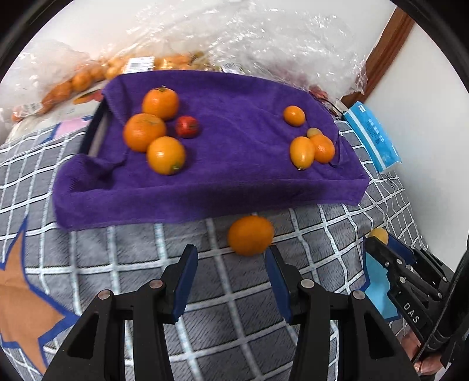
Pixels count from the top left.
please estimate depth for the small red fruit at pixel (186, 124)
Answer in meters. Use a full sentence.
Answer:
The camera is separated from the small red fruit at pixel (186, 124) by 0.167 meters.
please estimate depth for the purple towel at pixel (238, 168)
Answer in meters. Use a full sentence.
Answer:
The camera is separated from the purple towel at pixel (238, 168) by 0.179 meters.
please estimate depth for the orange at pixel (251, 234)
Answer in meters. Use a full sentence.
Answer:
The camera is separated from the orange at pixel (251, 234) by 0.130 meters.
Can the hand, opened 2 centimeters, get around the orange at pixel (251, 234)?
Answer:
nope
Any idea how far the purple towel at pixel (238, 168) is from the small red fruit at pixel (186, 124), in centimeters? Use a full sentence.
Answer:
The real-world distance between the purple towel at pixel (238, 168) and the small red fruit at pixel (186, 124) is approximately 7.0 centimeters.
